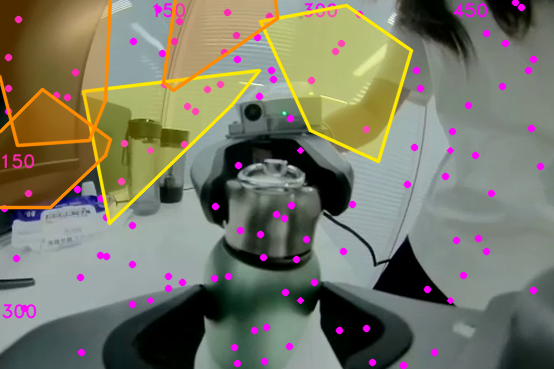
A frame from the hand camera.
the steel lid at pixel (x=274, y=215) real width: 1.8 in
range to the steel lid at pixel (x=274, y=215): 2.9 in
